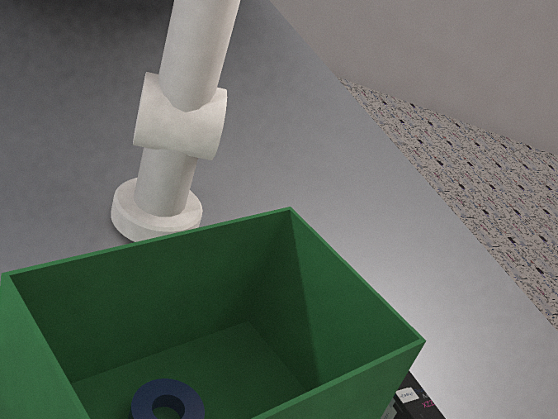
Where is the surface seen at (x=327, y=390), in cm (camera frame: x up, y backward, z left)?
(-14.0, -52.3, -3.7)

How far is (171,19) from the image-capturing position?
2.379 ft

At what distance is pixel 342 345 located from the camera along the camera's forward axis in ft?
2.219

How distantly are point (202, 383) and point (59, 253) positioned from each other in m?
0.242

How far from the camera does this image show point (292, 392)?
0.727 metres

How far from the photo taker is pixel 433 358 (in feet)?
2.758

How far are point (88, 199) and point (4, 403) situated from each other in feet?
1.204

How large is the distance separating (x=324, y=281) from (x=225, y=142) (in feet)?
1.610

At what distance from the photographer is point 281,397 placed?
0.717 metres

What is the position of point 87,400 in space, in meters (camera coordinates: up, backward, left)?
(-0.183, -0.645, 0.184)

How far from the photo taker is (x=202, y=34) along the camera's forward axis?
2.322 feet

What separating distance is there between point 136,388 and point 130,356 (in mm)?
33

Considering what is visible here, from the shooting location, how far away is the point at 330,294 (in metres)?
0.677

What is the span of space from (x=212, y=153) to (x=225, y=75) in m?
0.565

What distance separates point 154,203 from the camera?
839 mm

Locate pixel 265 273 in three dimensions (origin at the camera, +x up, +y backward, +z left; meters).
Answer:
(-0.072, -0.752, 0.015)

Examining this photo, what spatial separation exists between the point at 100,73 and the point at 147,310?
0.652 meters

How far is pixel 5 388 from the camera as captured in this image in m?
0.562
